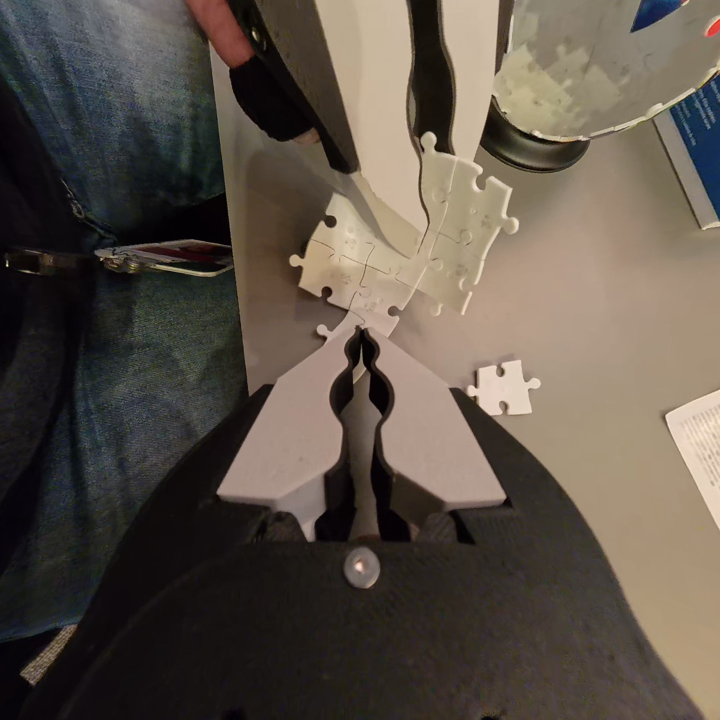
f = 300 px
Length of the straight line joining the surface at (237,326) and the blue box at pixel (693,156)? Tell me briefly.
Best guess: 12.6 inches.
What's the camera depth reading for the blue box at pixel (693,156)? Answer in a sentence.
It's roughly 7.8 inches from the lens.
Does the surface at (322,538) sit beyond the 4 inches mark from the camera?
yes
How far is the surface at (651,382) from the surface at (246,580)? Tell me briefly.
About 8.9 inches apart.
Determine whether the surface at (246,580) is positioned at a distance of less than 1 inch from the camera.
no
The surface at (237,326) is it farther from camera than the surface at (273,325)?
yes
